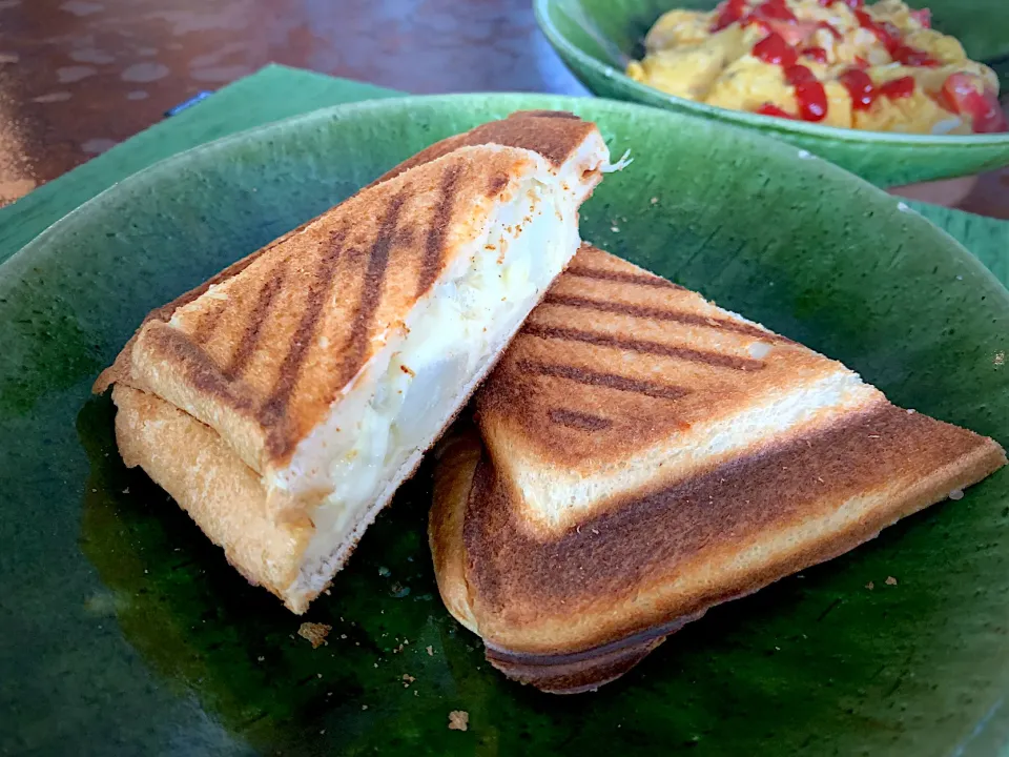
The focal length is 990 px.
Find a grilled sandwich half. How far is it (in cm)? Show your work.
Pixel: (348, 348)
Edges: (180, 504), (592, 125)
Span in pixels = sqrt((592 - 180)**2 + (504 - 125)**2) = 560 px
Actual span ~ 11.5 cm
Depth = focal length * actual span / span in pixels = 990 * 11.5 / 560 = 20.3 cm
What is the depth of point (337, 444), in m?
0.194
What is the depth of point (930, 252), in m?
0.231
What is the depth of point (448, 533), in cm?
20.4
